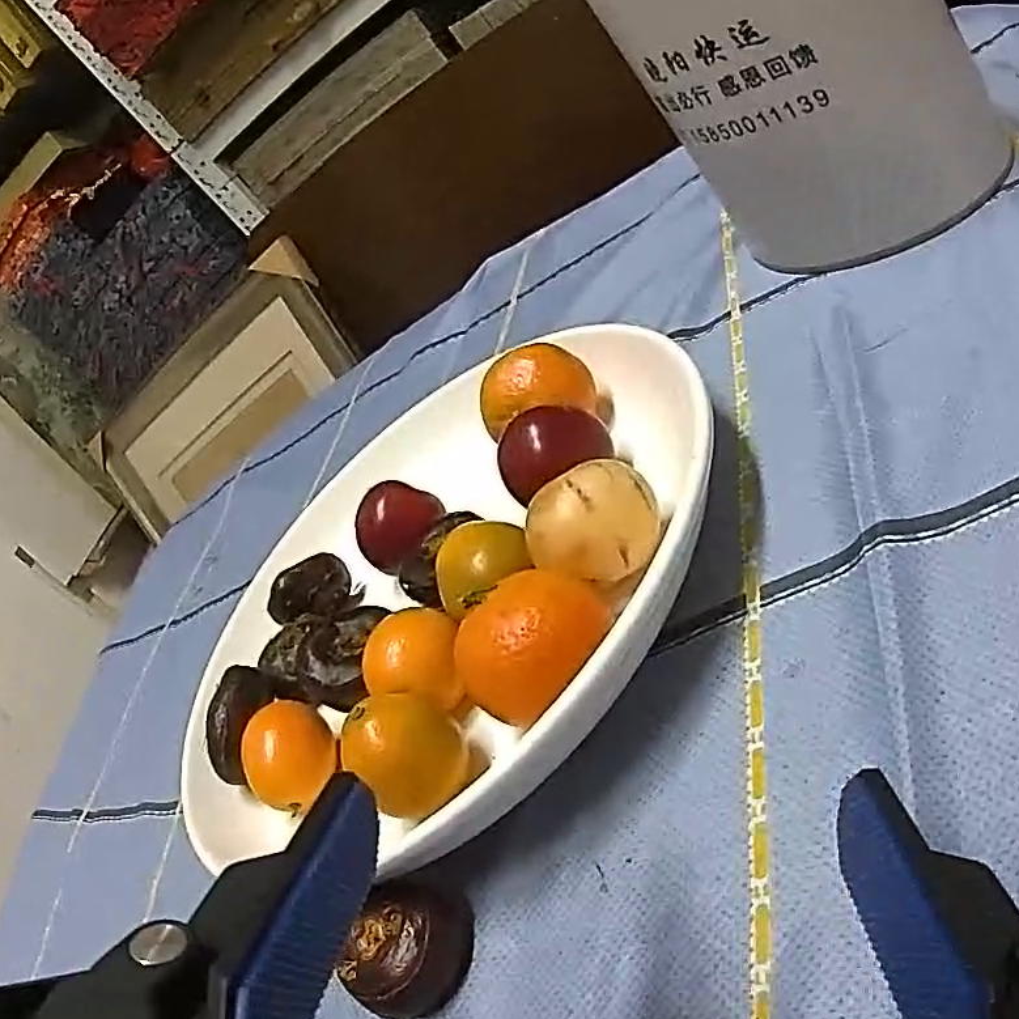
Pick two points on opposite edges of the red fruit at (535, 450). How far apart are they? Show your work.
Actual size ≈ 3.7 cm
Endpoints: (500, 470), (596, 417)
Size in the image = sqrt((596 - 500)^2 + (470 - 417)^2) = 110 px
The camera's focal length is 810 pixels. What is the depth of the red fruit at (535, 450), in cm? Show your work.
Distance = focal length * actual size / size in the image = 810 * 3.7 / 110 = 27.2 cm
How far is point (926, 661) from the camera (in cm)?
18.0
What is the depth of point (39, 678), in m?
1.205
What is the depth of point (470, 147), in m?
1.008
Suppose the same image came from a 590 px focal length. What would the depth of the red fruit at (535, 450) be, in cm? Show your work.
Distance = focal length * actual size / size in the image = 590 * 3.7 / 110 = 19.8 cm
